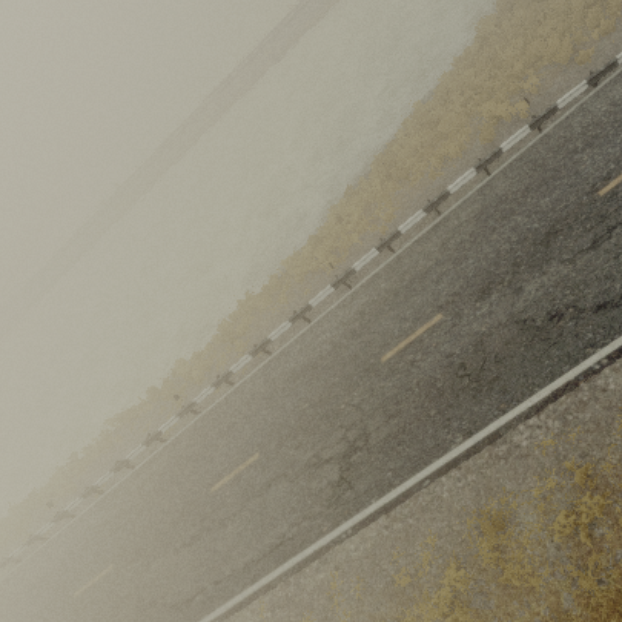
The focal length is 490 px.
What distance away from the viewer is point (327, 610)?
12.1m

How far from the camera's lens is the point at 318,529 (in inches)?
520

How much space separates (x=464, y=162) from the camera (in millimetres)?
16545

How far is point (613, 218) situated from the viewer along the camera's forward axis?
1113cm

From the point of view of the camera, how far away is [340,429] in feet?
46.7

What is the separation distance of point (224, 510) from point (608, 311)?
41.1 ft

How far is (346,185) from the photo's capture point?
2202 centimetres

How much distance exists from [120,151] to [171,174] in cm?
2587

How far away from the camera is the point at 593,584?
27.4ft

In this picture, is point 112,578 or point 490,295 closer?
point 490,295

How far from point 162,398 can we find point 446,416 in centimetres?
1418

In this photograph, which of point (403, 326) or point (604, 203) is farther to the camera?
point (403, 326)

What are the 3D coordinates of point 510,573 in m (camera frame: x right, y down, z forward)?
(3.92, 5.11, 9.36)

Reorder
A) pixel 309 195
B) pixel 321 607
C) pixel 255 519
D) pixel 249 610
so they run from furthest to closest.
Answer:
pixel 309 195 → pixel 255 519 → pixel 249 610 → pixel 321 607

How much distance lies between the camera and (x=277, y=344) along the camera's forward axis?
1898 centimetres

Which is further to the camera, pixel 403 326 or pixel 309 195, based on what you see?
pixel 309 195

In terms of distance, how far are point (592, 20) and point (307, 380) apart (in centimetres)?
1529

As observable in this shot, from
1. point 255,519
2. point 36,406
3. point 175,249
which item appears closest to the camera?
point 255,519

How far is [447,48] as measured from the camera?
21964 mm

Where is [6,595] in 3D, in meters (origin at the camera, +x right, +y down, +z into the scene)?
(-12.83, 12.13, 23.47)

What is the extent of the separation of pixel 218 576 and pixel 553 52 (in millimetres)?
19906

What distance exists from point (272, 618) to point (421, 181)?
14382 mm

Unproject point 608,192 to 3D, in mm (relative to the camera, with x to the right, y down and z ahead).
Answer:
(7590, -3020, 11544)
